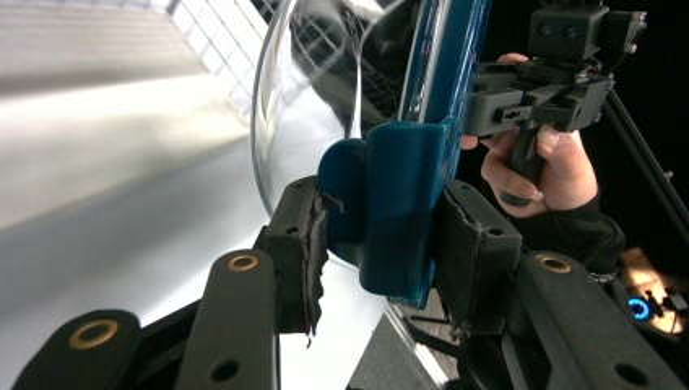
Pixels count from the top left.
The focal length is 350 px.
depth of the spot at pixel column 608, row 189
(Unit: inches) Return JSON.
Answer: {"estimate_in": 40.2}
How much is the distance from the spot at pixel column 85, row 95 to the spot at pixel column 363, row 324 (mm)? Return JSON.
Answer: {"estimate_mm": 327}
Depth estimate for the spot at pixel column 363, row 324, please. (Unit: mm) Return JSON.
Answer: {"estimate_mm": 383}
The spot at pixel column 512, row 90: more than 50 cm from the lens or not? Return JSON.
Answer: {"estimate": false}
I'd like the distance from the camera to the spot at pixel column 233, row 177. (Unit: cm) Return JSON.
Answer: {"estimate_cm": 34.6}
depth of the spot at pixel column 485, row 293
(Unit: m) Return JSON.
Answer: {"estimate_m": 0.076}
